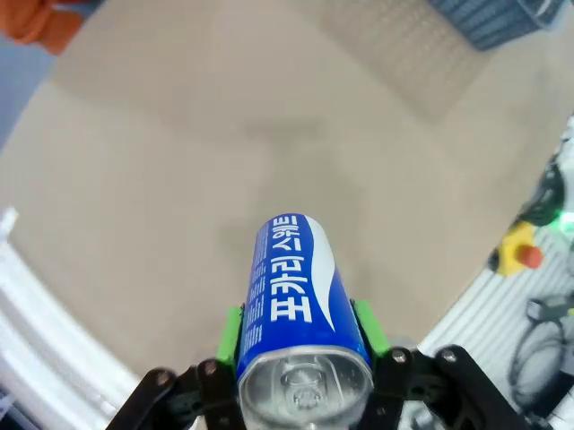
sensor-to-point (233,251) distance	34.8 centimetres
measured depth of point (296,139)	33.6 centimetres
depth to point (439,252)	36.5 centimetres
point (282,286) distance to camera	12.7 centimetres
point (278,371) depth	10.3 centimetres
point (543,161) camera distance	35.8 centimetres
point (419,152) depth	34.6 centimetres
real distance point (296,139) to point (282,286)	24.1 centimetres
